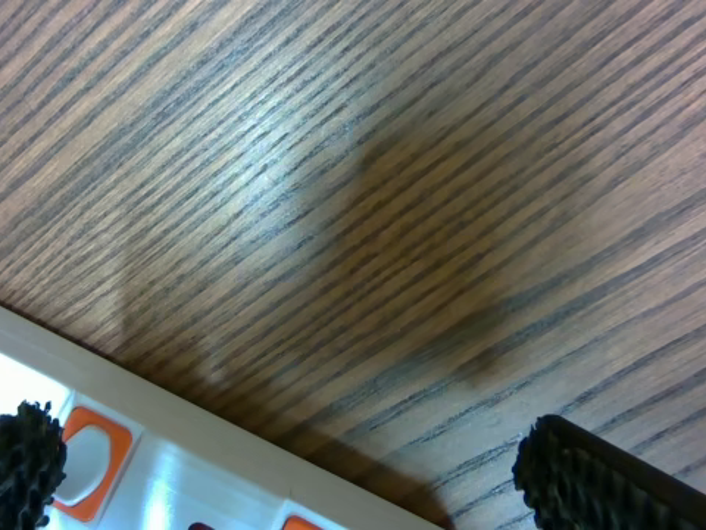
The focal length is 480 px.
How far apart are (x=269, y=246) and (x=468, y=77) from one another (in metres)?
0.057

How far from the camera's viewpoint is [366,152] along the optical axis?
10.8 cm

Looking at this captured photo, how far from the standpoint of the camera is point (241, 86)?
0.105 m

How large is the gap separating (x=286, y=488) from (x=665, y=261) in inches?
3.82

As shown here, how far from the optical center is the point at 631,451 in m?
0.119

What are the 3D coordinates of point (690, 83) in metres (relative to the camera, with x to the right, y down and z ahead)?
(0.068, -0.037, 0.104)

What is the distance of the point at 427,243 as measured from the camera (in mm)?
111

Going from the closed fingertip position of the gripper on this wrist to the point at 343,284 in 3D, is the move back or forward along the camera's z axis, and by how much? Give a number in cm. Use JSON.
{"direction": "forward", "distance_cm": 1.9}

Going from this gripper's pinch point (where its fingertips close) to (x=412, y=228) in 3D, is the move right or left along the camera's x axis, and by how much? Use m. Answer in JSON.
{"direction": "right", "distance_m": 0.024}

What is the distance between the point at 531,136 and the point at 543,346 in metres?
0.047

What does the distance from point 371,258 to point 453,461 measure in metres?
0.055

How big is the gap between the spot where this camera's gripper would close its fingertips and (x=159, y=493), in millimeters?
35

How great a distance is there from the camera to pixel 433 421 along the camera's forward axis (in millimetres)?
119

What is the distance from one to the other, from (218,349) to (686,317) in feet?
0.352

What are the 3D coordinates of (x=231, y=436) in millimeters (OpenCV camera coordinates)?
(-30, 42, 114)

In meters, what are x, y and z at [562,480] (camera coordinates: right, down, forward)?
(0.037, 0.038, 0.089)

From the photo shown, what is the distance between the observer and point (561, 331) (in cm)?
11.4

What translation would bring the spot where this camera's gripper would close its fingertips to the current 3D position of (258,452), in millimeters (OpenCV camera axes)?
(-12, 11, 18)

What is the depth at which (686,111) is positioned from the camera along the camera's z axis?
10.5cm

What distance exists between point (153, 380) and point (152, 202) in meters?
0.046

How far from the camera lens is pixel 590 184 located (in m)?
0.108

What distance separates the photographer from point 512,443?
0.119m
